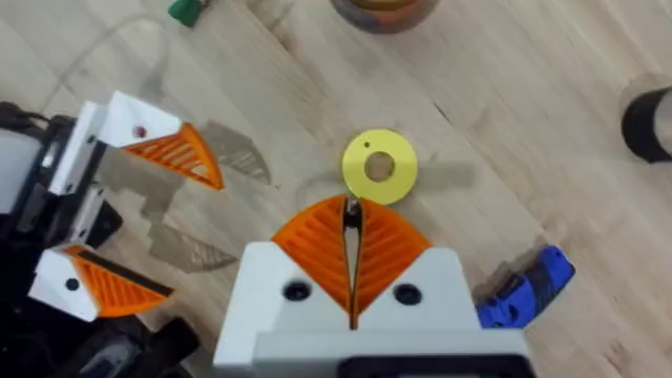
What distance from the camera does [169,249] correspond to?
47.2cm

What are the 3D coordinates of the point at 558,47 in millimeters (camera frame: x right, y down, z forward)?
(263, -164, 463)

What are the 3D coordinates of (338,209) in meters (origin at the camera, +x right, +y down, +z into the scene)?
(-0.001, 0.012, 0.177)

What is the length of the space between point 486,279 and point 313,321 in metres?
0.417

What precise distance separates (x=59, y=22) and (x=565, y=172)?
63.2cm

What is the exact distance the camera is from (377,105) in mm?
463

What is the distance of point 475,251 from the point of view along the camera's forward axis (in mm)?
480

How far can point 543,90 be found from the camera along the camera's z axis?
466 millimetres

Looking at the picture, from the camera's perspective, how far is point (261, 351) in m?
0.103

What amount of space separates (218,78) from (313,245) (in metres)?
0.356

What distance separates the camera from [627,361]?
49.5 cm

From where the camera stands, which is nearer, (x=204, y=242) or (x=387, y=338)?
(x=387, y=338)

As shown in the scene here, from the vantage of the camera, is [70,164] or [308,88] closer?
[70,164]

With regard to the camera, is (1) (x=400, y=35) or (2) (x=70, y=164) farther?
(1) (x=400, y=35)

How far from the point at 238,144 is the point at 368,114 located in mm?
160

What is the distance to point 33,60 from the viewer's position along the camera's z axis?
1.478 feet

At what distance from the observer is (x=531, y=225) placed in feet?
1.572
